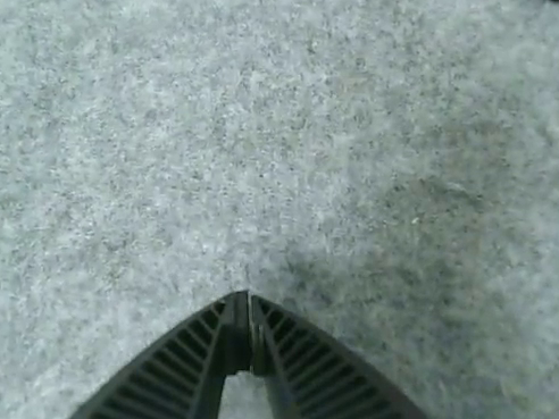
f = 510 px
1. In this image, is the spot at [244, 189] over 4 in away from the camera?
Yes.
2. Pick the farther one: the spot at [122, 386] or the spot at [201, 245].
It's the spot at [201, 245].
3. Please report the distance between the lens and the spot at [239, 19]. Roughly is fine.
Somewhere near 8 in.
